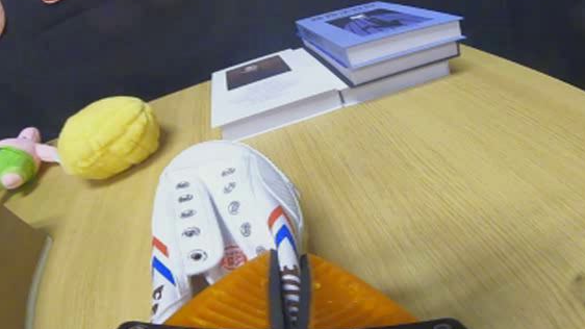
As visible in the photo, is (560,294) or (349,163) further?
(349,163)

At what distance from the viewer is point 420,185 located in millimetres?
269

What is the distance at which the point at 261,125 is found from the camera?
0.419m

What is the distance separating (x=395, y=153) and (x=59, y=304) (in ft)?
1.257

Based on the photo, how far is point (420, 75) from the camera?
1.313 ft

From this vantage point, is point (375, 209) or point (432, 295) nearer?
point (432, 295)

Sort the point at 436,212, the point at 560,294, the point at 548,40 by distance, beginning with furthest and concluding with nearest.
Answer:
the point at 548,40, the point at 436,212, the point at 560,294

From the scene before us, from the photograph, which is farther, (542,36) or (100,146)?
(542,36)

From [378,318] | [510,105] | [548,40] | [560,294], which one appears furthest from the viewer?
[548,40]

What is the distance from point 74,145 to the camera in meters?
0.376

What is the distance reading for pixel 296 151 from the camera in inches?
14.37

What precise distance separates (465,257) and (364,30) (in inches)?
13.21

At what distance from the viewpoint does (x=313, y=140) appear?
14.65 inches

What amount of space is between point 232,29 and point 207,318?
751mm

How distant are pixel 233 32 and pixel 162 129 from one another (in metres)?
0.350

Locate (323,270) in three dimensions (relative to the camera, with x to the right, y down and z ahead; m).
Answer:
(0.012, 0.048, 0.129)

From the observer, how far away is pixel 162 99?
692 mm

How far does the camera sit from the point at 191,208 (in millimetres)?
166

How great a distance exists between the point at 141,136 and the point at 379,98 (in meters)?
0.308

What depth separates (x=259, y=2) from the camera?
68.3cm

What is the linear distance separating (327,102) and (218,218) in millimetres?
284

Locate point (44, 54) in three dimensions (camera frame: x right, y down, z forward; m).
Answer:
(-0.622, -0.298, 0.641)

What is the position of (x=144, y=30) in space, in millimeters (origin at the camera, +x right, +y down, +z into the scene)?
(-343, -345, 672)
